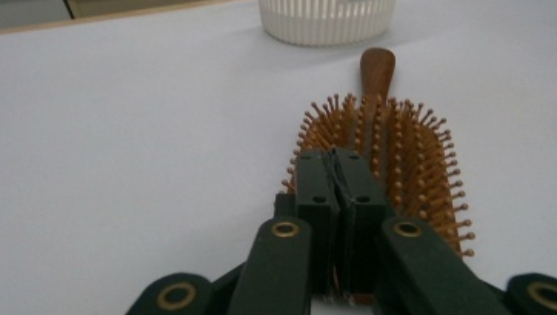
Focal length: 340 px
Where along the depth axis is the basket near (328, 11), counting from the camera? The scene depth at the basket near (328, 11) is 314 mm.
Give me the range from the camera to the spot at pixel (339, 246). The spot at pixel (339, 246) has a depth from the camera of 80 mm.
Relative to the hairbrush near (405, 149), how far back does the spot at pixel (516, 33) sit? The extra depth of the spot at pixel (516, 33) over the hairbrush near (405, 149) is 225 mm.
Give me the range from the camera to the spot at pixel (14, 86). The image puts the spot at pixel (14, 86) at a depth of 298 mm.
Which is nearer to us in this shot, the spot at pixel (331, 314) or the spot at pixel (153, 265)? Between the spot at pixel (331, 314) and the spot at pixel (153, 265), the one more in the foreground is the spot at pixel (331, 314).
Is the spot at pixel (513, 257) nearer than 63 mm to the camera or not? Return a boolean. false
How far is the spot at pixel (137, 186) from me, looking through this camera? The camera sees the spot at pixel (137, 186) at a depth of 202 mm.
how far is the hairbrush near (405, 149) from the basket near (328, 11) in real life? Going straight from the basket near (328, 11) to the hairbrush near (405, 149) covers 221 mm.
